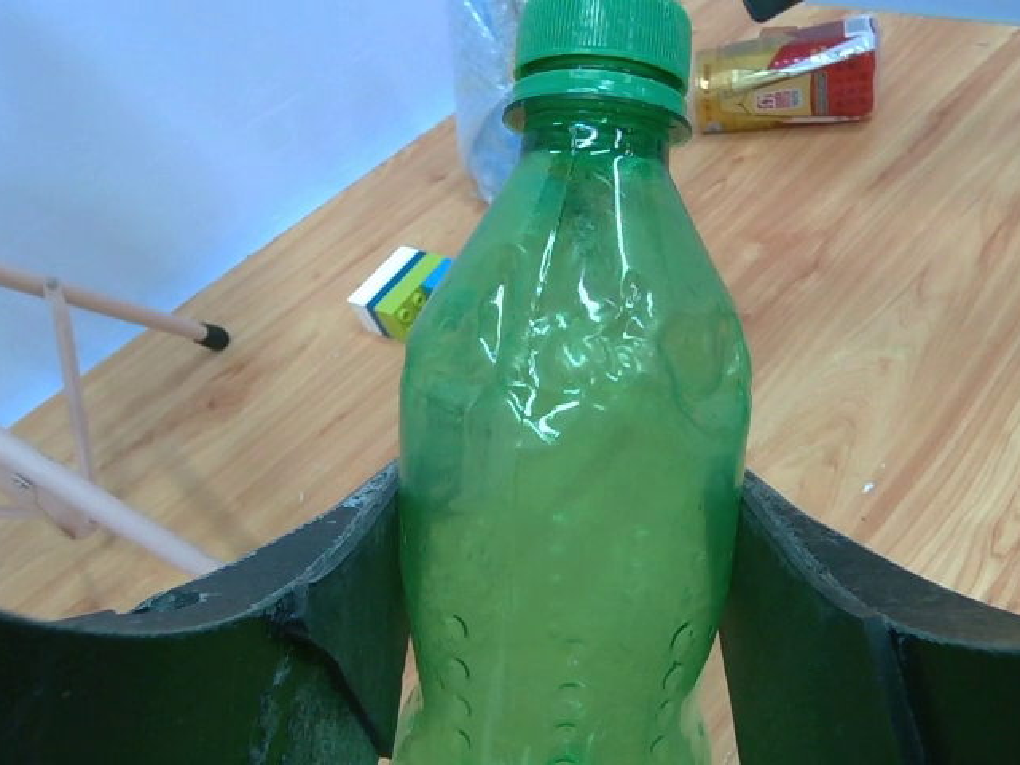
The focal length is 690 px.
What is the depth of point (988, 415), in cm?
35.9
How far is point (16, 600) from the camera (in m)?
0.437
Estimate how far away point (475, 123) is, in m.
0.546
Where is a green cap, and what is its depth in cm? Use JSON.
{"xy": [606, 48], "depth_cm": 10.1}
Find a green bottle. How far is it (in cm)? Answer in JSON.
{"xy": [577, 370], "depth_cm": 9.6}
